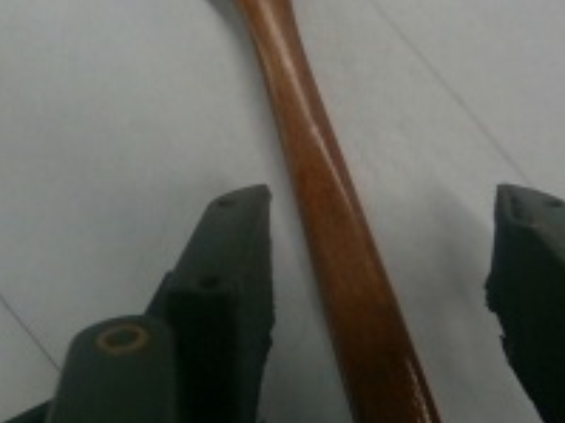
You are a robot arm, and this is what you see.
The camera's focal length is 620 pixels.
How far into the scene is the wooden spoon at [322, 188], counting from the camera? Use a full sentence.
Relative to the camera, the wooden spoon at [322, 188] sits at a depth of 11.6 cm.

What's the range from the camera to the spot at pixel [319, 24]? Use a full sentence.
The depth at the spot at pixel [319, 24] is 12.4 cm.

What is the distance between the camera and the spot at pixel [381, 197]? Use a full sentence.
The spot at pixel [381, 197] has a depth from the camera of 12.4 cm.

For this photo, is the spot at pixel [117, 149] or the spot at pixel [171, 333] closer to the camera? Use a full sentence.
Of the spot at pixel [117, 149] and the spot at pixel [171, 333], the camera is closer to the spot at pixel [171, 333].

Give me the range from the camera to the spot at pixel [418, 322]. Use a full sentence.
The distance between the camera and the spot at pixel [418, 322] comes out to 12.3 cm.

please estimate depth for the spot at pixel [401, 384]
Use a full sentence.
The distance between the lens and the spot at pixel [401, 384] is 11.5 cm.

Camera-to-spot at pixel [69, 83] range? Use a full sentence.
The spot at pixel [69, 83] lies at roughly 12.7 cm from the camera.

